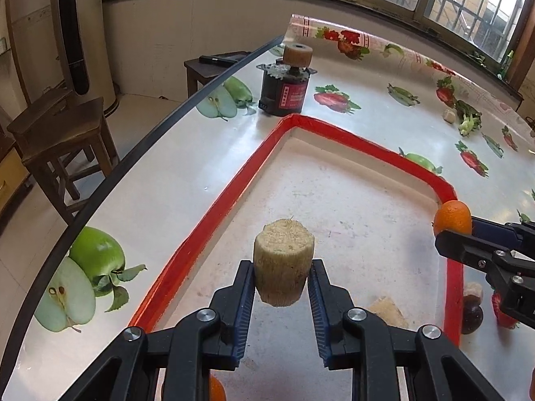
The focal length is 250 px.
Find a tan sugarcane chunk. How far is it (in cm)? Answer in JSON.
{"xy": [283, 261], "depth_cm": 9.8}
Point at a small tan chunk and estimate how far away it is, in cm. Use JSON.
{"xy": [387, 307], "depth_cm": 14.2}
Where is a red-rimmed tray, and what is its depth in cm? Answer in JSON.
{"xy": [228, 200], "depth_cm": 18.3}
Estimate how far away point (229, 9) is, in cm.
104.3
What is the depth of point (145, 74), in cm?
146.4
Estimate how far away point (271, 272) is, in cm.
10.2
